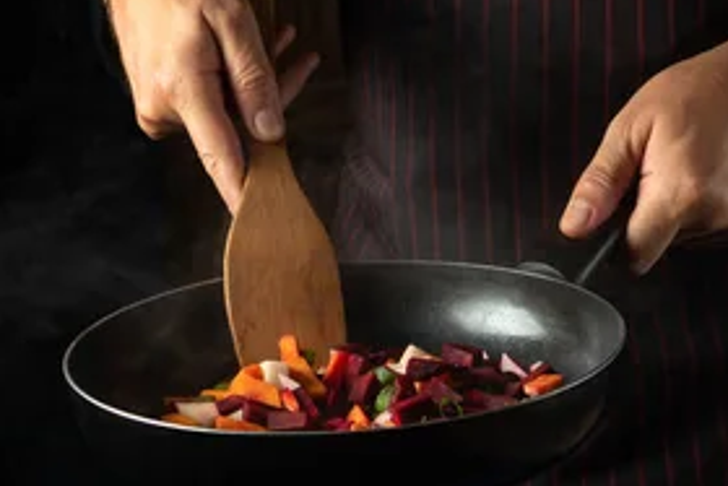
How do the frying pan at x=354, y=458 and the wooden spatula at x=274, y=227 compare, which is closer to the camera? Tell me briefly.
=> The frying pan, by the look of it.
